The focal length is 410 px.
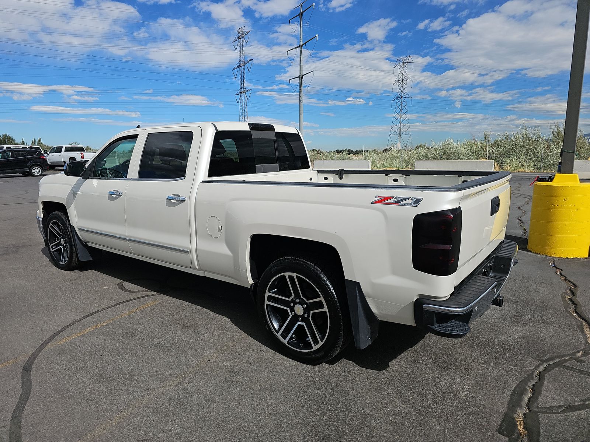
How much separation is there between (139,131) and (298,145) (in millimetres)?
1899

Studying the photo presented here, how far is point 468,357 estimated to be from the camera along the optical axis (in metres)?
3.39

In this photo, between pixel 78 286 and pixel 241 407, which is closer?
pixel 241 407

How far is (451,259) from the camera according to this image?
8.39ft

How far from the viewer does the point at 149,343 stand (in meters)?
3.67

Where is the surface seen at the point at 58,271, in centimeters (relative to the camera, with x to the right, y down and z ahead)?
(-342, 73, 591)

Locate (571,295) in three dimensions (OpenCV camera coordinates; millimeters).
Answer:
(3158, 849, 4680)

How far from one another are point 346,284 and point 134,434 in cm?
166

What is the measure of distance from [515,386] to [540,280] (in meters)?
2.76

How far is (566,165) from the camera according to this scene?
685 cm

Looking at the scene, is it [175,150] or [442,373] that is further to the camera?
[175,150]

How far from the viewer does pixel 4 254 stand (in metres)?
6.91

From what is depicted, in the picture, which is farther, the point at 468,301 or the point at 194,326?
the point at 194,326

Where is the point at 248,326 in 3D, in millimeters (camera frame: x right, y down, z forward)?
(-456, 1037, 4008)

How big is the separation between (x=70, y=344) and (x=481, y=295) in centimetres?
345

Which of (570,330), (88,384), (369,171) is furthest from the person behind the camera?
(369,171)

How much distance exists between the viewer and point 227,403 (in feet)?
9.20

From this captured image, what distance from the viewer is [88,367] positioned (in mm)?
3289

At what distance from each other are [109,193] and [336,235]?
3.15 metres

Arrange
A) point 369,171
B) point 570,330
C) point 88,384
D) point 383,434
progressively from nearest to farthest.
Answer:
point 383,434, point 88,384, point 570,330, point 369,171

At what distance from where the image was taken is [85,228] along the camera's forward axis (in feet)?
17.4

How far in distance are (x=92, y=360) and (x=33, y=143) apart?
6659 cm

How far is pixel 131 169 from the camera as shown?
4.65 metres
